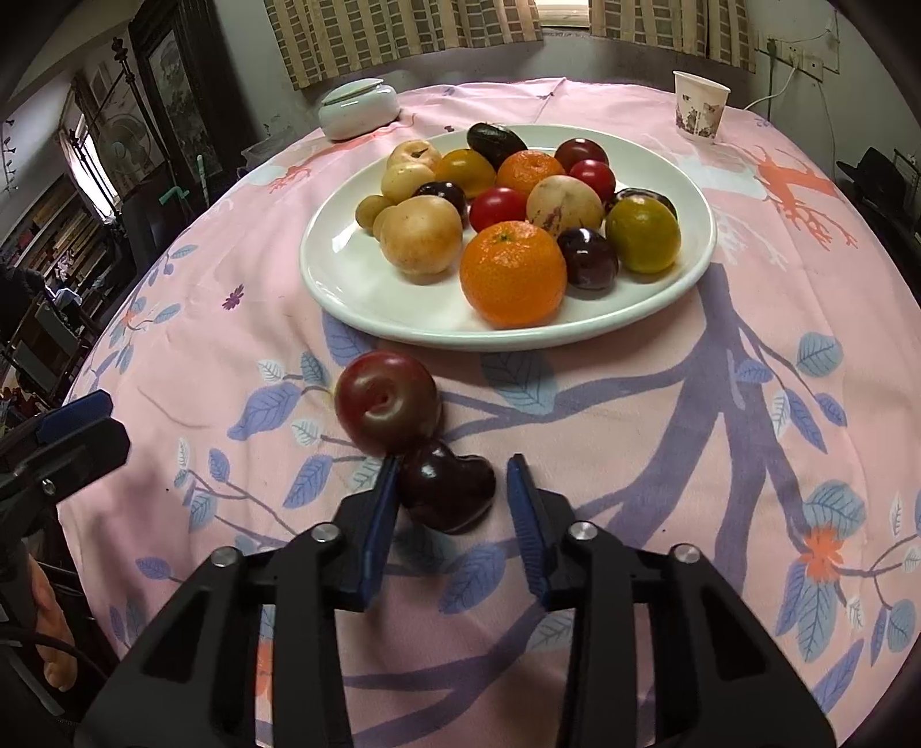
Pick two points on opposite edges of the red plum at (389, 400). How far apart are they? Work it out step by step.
Actual span: about 3.7 cm
Edges: (344, 428), (431, 375)
Span in pixels = sqrt((431 - 344)^2 + (428 - 375)^2) = 102 px
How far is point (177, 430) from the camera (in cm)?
17.3
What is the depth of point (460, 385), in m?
0.150
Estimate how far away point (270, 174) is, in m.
0.434
